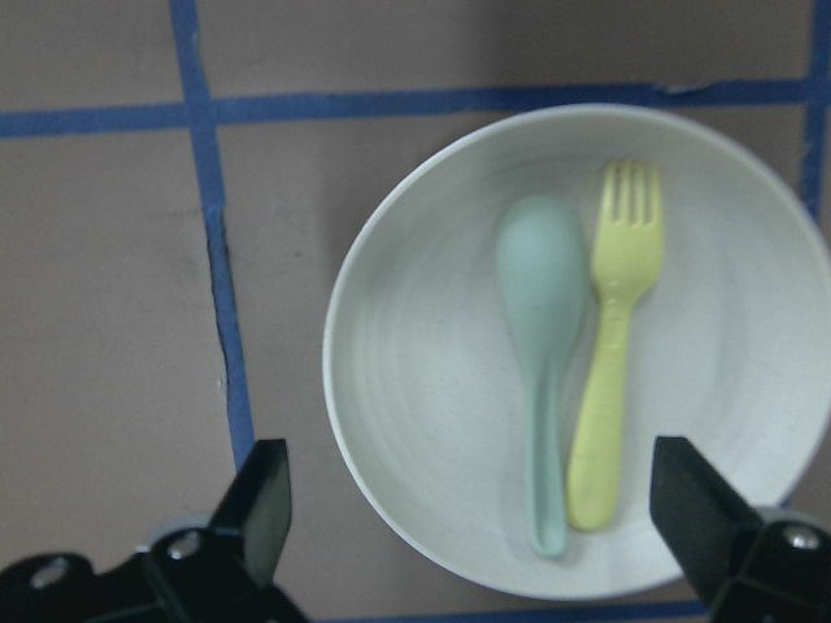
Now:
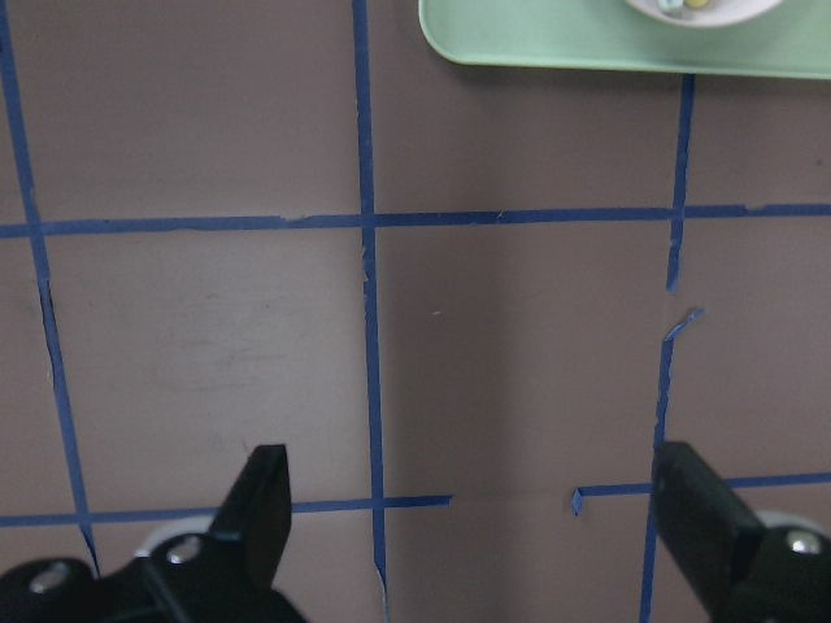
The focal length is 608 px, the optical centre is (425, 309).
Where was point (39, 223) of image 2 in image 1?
[208, 101]
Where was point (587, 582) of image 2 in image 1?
out of view
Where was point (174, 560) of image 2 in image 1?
on the gripper
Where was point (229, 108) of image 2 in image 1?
out of view
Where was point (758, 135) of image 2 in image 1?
out of view
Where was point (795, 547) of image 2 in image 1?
on the gripper
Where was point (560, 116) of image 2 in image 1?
out of view
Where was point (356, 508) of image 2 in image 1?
hidden
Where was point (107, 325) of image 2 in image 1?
[322, 291]
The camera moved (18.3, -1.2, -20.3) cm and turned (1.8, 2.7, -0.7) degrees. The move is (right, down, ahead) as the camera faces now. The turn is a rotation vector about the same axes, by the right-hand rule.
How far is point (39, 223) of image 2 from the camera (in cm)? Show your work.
Same point in image 1: (208, 101)
Lens distortion: small
With the camera's turn undone = (208, 101) rotated by (-1.8, -2.7, 0.7) degrees = (180, 116)
Disparity in x = 180 - 39 = 141 px
Pixels from centre = 180 - 425 = -245 px
Depth = (focal length * move right - pixels from centre * move ahead) / disparity = (608 * 18.3 - (-245) * (-20.3)) / 141 = (11126.4 - 4973.5) / 141 = 6152.9 / 141 = 43.6 cm
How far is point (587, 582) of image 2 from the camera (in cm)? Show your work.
Same point in image 1: out of view, so can't triangulate
Depth: about 54.0 cm
